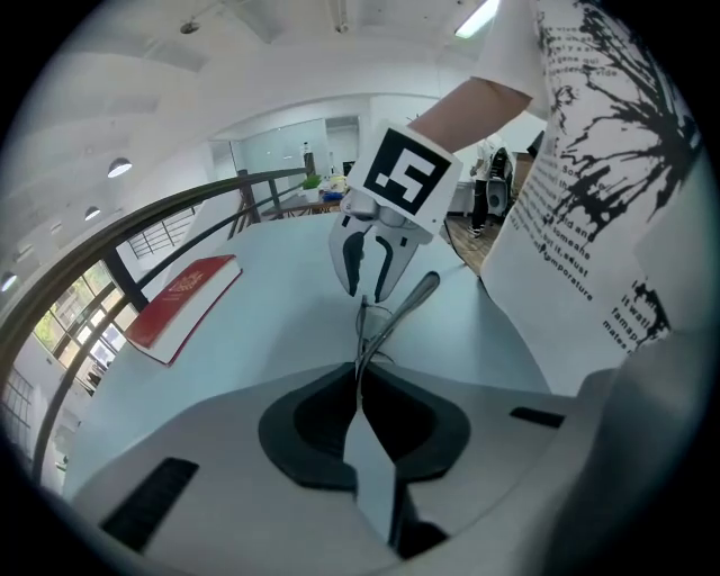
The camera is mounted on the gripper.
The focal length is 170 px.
Tell me the distance from the camera to the surface at (272,361). In metres, please.
Answer: 0.198 meters
The surface at (309,126) nearer to the lens than the surface at (264,252)?
Answer: no
From the camera, how far is the surface at (314,307), in metres?
Answer: 0.275 meters
